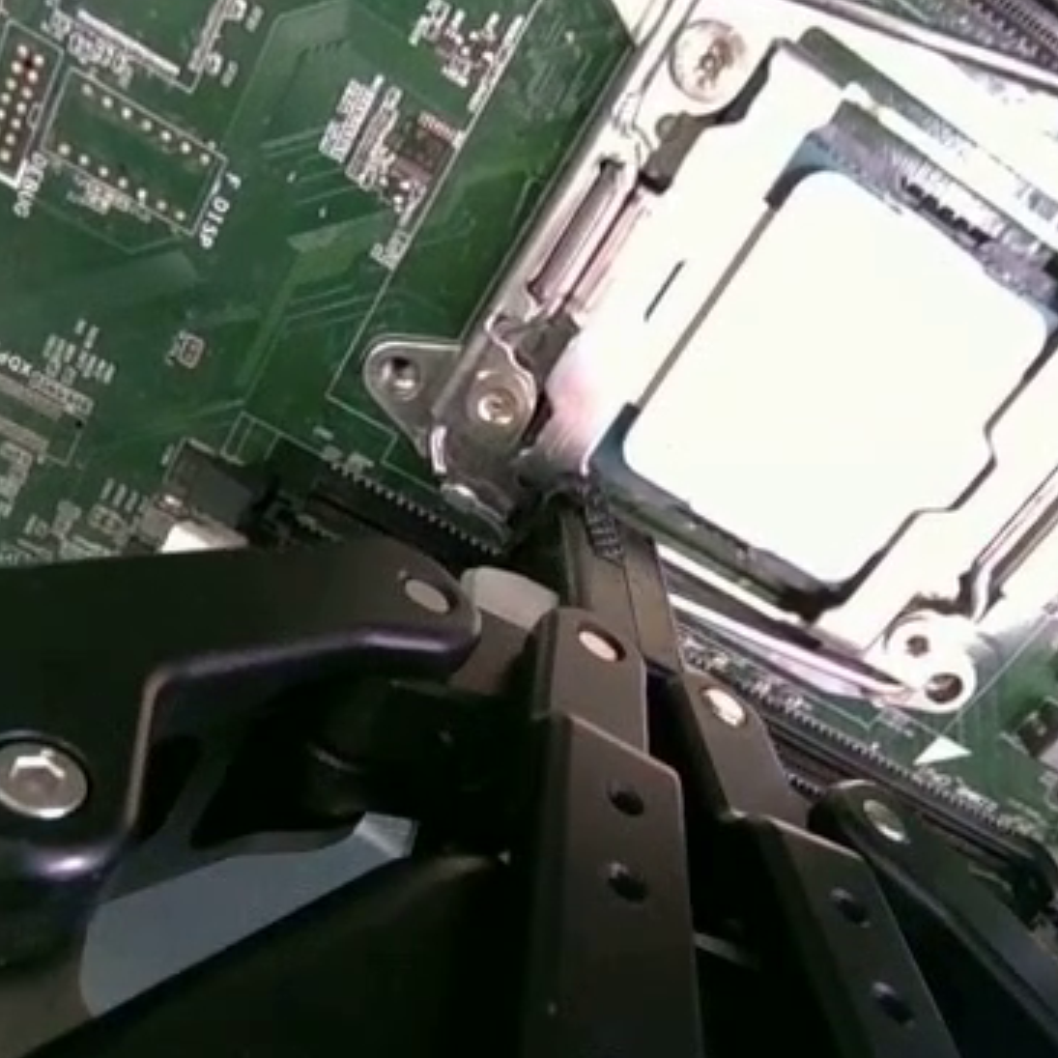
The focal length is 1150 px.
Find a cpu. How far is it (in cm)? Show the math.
Position in the image: (853, 375)
Edges: (742, 539), (943, 238)
Span in the image = sqrt((943 - 742)**2 + (539 - 238)**2) = 362 px
Actual span ~ 4.4 cm
Distance = focal length * actual span / span in the image = 1150 * 4.4 / 362 = 14.0 cm
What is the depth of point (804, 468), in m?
0.150
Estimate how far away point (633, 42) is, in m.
0.132
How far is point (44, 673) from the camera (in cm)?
8.2
